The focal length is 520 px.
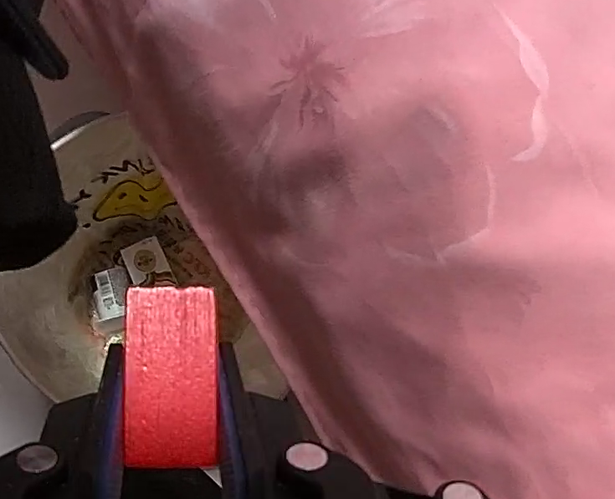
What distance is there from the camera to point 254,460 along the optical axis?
0.262 feet

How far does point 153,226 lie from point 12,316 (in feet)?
0.826

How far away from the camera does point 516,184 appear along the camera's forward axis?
0.488 ft

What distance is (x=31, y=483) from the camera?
2.47 inches

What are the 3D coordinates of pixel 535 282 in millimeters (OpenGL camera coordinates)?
(73, -10, -151)

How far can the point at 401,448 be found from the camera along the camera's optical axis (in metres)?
0.196

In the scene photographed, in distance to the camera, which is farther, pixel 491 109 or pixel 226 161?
pixel 226 161

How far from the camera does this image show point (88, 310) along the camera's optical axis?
21.39 inches

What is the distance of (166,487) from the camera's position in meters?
0.375

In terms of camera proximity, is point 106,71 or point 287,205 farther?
point 106,71

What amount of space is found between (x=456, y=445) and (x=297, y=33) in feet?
0.503

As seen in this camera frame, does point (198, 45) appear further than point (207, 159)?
No

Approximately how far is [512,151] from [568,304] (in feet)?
0.167

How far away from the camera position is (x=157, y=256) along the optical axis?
0.581m

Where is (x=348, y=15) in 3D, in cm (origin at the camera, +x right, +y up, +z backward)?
(1.6, 7.3, -15.2)

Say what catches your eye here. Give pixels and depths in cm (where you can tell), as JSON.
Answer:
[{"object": "red block", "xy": [169, 374], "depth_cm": 10.0}, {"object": "round bin", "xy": [40, 333]}]

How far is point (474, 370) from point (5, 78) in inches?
6.43

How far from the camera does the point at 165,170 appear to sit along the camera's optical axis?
9.73 inches
